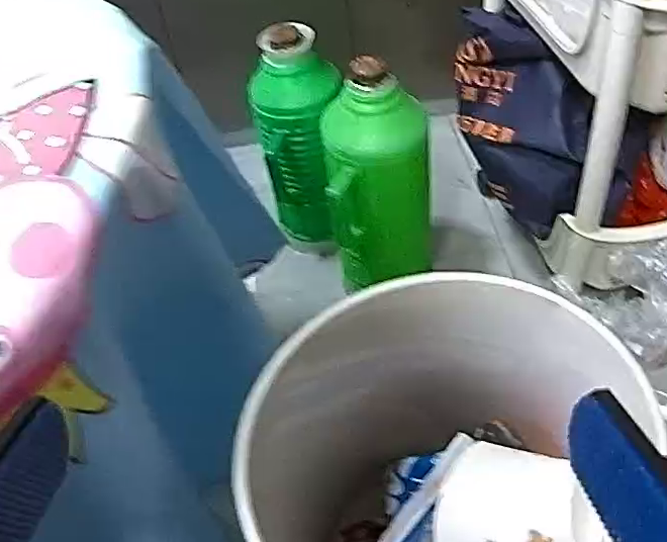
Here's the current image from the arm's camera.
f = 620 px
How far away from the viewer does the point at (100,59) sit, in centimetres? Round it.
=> 33 centimeters
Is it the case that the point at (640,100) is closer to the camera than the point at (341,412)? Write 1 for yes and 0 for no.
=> 0
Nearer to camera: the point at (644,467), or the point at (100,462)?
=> the point at (644,467)
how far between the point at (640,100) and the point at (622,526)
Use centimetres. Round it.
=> 55 centimeters
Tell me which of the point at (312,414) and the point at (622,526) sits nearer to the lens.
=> the point at (622,526)
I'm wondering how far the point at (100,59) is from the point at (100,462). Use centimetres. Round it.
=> 23 centimeters
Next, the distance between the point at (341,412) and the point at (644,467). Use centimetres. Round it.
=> 29 centimeters
